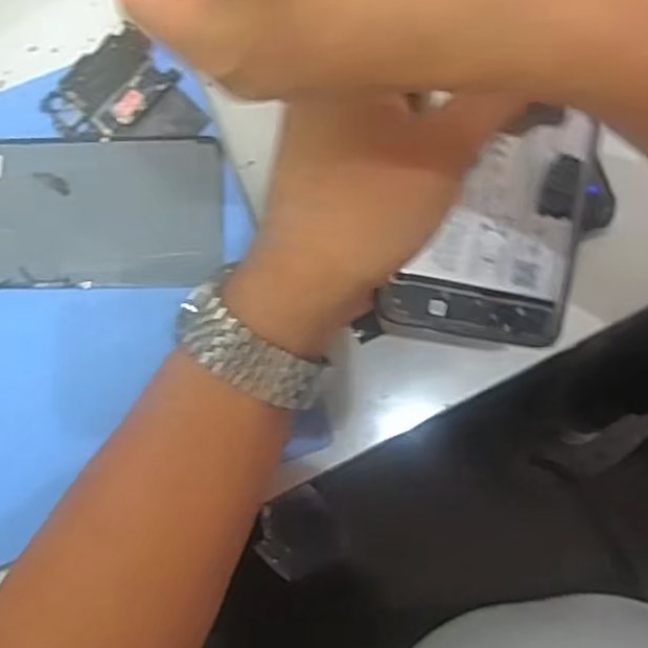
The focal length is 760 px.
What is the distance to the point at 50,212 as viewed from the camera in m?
0.35

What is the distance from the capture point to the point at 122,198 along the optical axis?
13.99 inches

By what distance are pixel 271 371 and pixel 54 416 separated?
0.14 metres

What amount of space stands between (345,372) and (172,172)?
0.416ft

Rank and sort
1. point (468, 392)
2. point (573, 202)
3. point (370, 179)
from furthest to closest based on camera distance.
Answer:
point (468, 392), point (573, 202), point (370, 179)

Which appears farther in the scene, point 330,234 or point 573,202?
point 573,202

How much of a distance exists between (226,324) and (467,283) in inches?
3.87

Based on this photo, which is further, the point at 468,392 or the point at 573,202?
the point at 468,392

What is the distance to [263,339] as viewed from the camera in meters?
0.27

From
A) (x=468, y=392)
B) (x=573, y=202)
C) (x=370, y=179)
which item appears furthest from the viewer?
(x=468, y=392)

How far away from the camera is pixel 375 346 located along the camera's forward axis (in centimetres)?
36.6

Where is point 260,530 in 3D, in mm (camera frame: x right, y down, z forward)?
(-45, 141, 527)

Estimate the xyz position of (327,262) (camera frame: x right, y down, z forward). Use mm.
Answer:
(1, -22, 266)

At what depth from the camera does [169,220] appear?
35.8 cm

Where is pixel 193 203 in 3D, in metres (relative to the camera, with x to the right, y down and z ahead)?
(-0.063, -0.059, 0.360)

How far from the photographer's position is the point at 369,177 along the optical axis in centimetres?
26.1

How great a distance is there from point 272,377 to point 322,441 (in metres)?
0.09

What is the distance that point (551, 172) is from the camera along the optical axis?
1.012 feet

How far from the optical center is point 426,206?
0.886ft

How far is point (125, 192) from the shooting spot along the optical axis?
356 mm

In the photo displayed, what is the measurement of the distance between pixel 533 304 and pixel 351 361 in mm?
91
